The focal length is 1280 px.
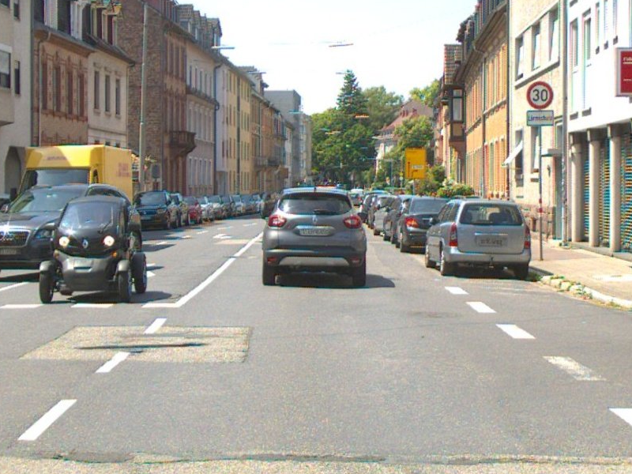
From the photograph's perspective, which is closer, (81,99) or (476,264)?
(476,264)

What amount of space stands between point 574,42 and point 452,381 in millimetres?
23555

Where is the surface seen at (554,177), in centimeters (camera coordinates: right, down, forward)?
(668, -159, 3555)

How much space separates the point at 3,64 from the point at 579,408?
1541 inches

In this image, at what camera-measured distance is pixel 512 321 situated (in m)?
15.7

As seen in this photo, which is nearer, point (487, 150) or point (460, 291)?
point (460, 291)

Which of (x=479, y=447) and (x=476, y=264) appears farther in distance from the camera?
(x=476, y=264)

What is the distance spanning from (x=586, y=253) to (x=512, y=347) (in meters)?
16.6

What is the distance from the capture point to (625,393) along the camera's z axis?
10007 millimetres

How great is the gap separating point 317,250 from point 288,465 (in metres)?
13.2

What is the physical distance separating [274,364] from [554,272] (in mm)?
13375

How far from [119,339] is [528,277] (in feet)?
42.2

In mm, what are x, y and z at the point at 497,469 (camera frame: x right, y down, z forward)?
(1032, 1264, 7304)

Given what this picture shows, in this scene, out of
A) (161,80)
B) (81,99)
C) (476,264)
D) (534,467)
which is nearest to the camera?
(534,467)

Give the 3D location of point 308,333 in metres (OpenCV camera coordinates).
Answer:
(-0.08, 1.01, 14.00)

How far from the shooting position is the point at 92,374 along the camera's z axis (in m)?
10.6

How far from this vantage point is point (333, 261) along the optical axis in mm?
20492

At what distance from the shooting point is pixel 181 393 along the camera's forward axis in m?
10.1

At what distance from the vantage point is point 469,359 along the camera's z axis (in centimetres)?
1201

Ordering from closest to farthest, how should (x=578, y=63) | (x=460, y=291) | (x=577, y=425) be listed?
1. (x=577, y=425)
2. (x=460, y=291)
3. (x=578, y=63)

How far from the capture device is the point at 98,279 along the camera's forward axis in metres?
17.7

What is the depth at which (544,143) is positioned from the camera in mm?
36995

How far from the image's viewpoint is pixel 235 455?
7599 millimetres
